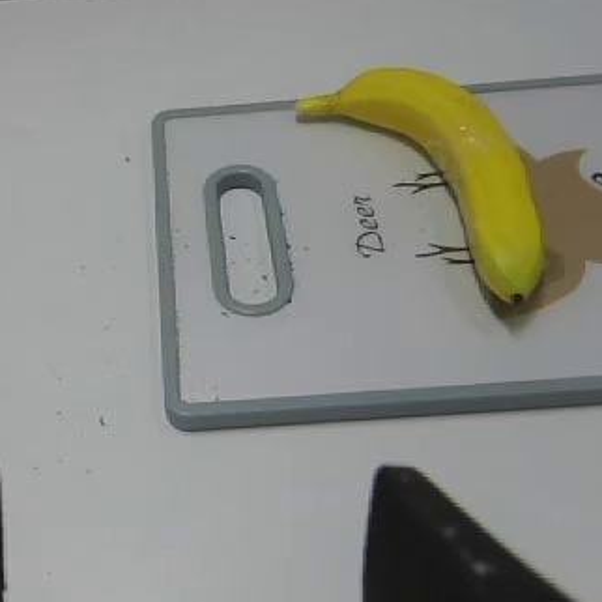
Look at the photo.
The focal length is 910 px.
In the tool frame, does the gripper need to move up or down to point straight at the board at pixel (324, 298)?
In the gripper's frame, the vertical direction toward the board at pixel (324, 298) is down.
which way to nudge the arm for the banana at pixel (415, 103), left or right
The lateral correction needed for the banana at pixel (415, 103) is to the right.
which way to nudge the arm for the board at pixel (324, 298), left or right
The lateral correction needed for the board at pixel (324, 298) is to the right.
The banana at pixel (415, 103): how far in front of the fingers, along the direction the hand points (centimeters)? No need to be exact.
Depth-wise, along the approach, the banana at pixel (415, 103) lies in front of the fingers by 40 centimeters.
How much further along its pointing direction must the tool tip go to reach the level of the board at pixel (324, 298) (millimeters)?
Measured along the approach axis, the fingertips are short of the board at pixel (324, 298) by 320 millimeters.
